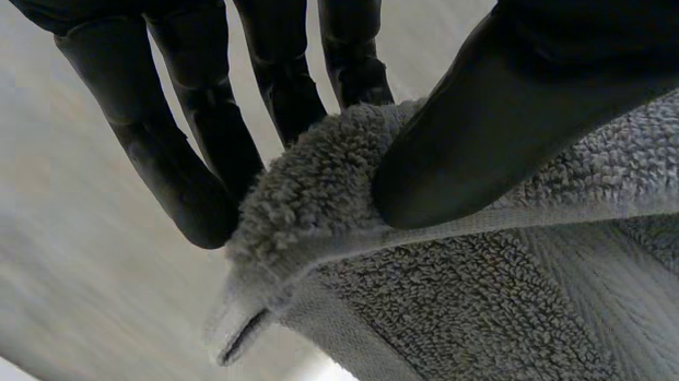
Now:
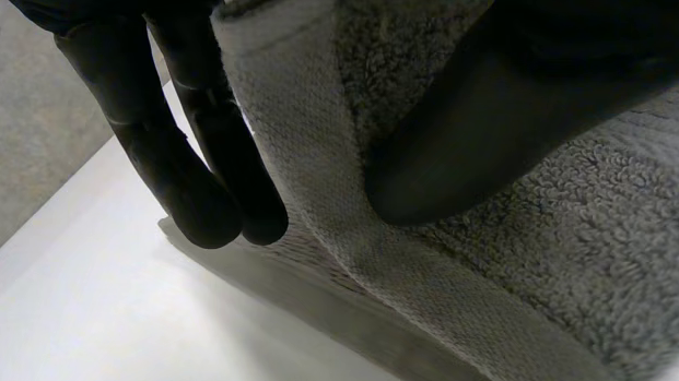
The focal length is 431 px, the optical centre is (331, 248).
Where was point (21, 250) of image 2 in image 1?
out of view
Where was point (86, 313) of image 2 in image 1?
out of view
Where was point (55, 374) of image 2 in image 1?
out of view
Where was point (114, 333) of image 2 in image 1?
out of view
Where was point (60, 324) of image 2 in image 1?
out of view
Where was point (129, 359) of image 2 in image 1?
out of view
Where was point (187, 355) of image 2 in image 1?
out of view
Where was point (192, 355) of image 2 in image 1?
out of view
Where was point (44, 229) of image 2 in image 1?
out of view
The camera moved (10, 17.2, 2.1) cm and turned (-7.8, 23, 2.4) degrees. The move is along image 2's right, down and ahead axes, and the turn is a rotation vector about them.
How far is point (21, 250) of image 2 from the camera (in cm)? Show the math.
Same point in image 1: out of view, so can't triangulate
Depth ≈ 46.6 cm
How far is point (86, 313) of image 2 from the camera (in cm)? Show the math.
Same point in image 1: out of view, so can't triangulate
Depth ≈ 29.5 cm
